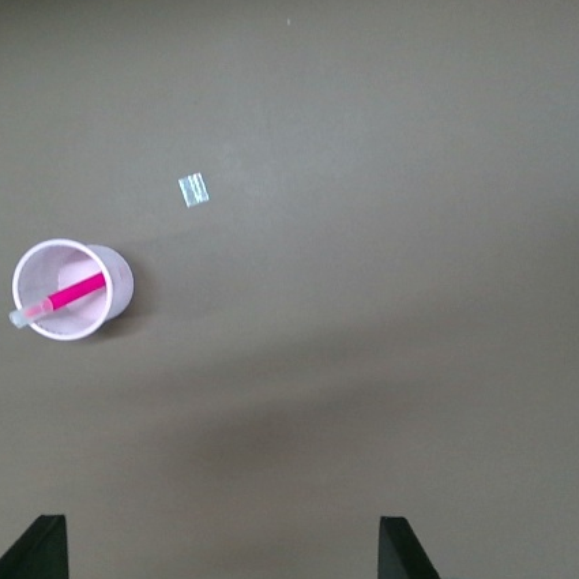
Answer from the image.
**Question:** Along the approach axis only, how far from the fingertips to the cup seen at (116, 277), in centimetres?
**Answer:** roughly 35 centimetres

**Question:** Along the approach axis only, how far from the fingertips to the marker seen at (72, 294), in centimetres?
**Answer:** roughly 35 centimetres

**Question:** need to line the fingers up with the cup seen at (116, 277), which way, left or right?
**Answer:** left

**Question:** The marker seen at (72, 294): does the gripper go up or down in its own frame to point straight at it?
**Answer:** up

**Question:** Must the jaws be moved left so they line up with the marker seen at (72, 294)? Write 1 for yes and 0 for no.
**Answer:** 1

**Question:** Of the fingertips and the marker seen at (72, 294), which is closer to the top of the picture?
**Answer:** the marker seen at (72, 294)

